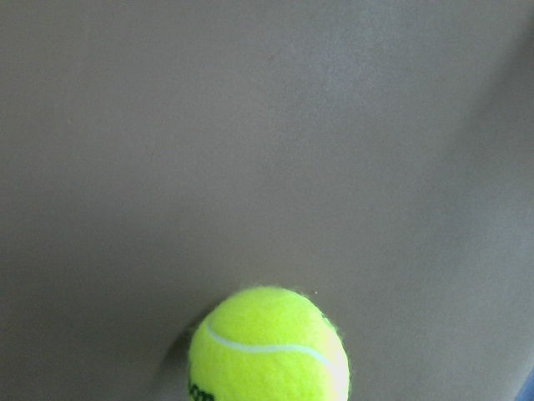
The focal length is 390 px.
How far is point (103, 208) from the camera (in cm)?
19.1
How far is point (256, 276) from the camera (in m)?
0.20
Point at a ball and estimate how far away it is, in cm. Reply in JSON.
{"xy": [265, 346], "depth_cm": 14.0}
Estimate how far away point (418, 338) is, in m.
0.21
